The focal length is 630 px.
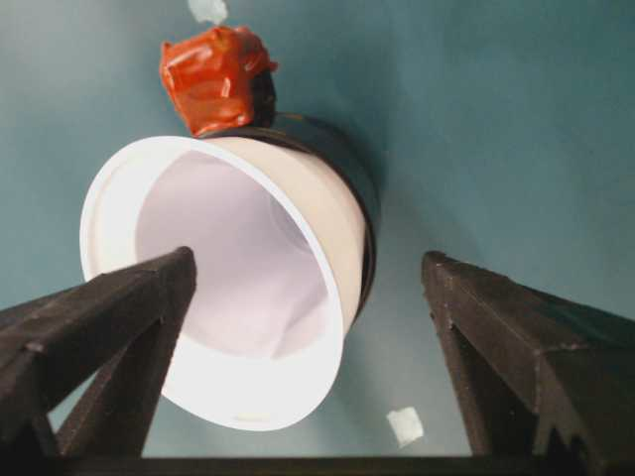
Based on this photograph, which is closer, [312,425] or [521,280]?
[521,280]

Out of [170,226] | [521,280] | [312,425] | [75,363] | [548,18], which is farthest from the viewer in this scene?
[312,425]

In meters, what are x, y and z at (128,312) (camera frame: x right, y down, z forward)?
(-0.029, 0.007, 0.089)

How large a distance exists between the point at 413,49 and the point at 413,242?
0.070 meters

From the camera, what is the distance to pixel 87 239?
149mm

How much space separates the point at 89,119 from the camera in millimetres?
235

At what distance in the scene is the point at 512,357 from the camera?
7.6cm

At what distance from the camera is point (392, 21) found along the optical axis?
0.212 metres

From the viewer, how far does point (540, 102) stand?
0.708 feet

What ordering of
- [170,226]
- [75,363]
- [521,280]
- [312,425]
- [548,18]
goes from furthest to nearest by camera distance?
[312,425] > [521,280] > [548,18] > [170,226] > [75,363]

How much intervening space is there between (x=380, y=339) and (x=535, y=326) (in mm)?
179

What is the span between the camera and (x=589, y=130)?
0.217m

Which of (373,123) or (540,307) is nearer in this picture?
(540,307)

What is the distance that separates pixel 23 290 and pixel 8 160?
0.182 ft

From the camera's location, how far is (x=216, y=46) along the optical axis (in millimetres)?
162

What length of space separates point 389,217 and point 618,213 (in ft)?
0.275

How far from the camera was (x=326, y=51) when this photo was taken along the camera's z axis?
21.8 centimetres

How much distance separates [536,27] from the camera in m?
0.208

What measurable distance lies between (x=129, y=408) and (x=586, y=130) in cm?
18.5

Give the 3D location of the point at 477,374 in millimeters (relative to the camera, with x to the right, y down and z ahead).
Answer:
(24, 18, 103)

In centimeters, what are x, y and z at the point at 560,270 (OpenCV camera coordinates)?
(8.7, 0.1, 23.5)

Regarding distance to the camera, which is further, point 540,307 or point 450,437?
point 450,437
